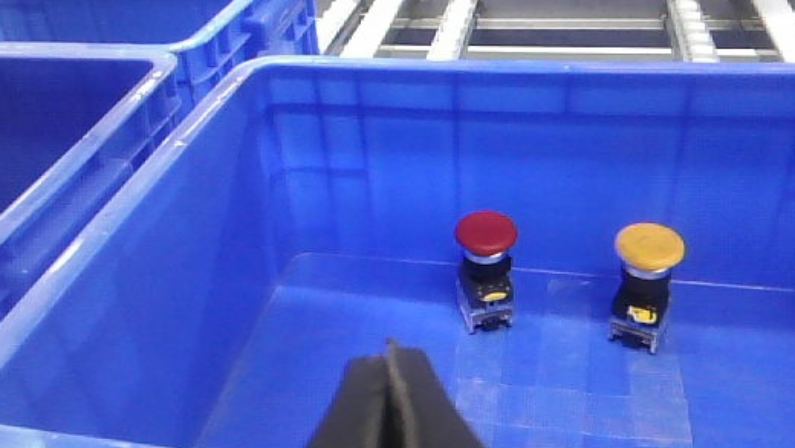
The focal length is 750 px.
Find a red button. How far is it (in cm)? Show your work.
Pixel: (488, 233)
Endpoints: (454, 233), (517, 233)
Apparent size = 517 - 454 = 63 px
Physical size: about 3.8 cm
Depth = focal length * physical size / apparent size = 750 * 3.8 / 63 = 45.2 cm
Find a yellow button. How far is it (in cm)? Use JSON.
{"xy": [647, 245], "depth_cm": 44.1}
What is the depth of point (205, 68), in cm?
56.0
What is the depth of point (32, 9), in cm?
90.2
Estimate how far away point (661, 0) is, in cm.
105.1
